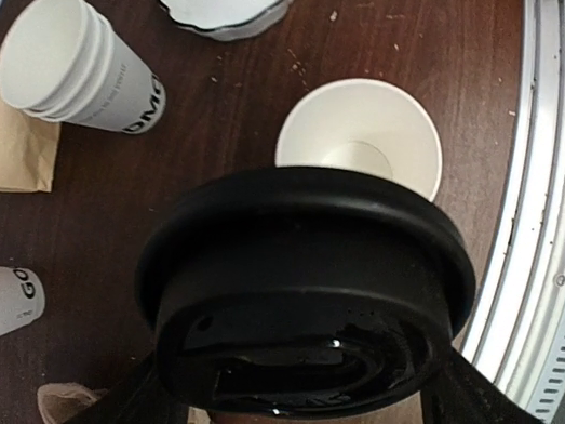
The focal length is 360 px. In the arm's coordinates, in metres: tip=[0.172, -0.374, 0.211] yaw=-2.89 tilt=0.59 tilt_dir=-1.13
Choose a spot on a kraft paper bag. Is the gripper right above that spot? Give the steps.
Kraft paper bag: at (0, 148)
Spot straight below the gripper: (305, 363)
Error right in the picture: about -0.295 m
Error up in the picture: about 0.098 m
Picture right, in the arm's axes = (cos(yaw), sin(yaw)) = (cos(-2.89), sin(-2.89)) = (-0.969, -0.249)
Picture up, in the arm's axes = (-sin(yaw), cos(yaw)) = (0.249, -0.969)
Move = error right * picture right + error up * picture up = -0.295 * (-0.969, -0.249) + 0.098 * (0.249, -0.969) = (0.310, -0.022) m
New position = tip + move = (0.172, -0.374) + (0.310, -0.022) = (0.482, -0.396) m
Length of the move = sqrt(0.310^2 + (-0.022)^2) = 0.311 m
Lined up (within 0.02 m)? 0.311 >= 0.02, so no
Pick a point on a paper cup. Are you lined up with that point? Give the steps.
Paper cup: at (4, 299)
Spot straight below the gripper: (305, 363)
Error right in the picture: about -0.312 m
Error up in the picture: about -0.044 m, after correcting for the viewing angle (in raw pixels, the point is above the landing spot)
Picture right, in the arm's axes = (cos(yaw), sin(yaw)) = (cos(-2.89), sin(-2.89)) = (-0.969, -0.249)
Picture up, in the arm's axes = (-sin(yaw), cos(yaw)) = (0.249, -0.969)
Move = error right * picture right + error up * picture up = -0.312 * (-0.969, -0.249) + (-0.044) * (0.249, -0.969) = (0.291, 0.120) m
New position = tip + move = (0.172, -0.374) + (0.291, 0.120) = (0.463, -0.254) m
Length of the move = sqrt(0.291^2 + 0.120^2) = 0.315 m
Lined up (within 0.02 m)? 0.315 >= 0.02, so no
